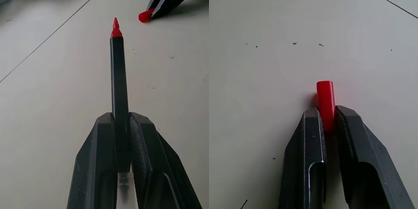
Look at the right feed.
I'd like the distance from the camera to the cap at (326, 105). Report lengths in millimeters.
97 millimeters or so.
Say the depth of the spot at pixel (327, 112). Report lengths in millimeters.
Looks like 95 millimeters.
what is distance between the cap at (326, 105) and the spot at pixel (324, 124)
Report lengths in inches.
I get 0.4 inches.
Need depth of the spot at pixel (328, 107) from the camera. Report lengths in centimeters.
It's roughly 9.6 centimeters from the lens.
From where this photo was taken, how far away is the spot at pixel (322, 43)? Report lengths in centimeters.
Around 14.0 centimeters.
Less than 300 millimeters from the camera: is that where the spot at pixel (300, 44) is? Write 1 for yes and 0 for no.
1
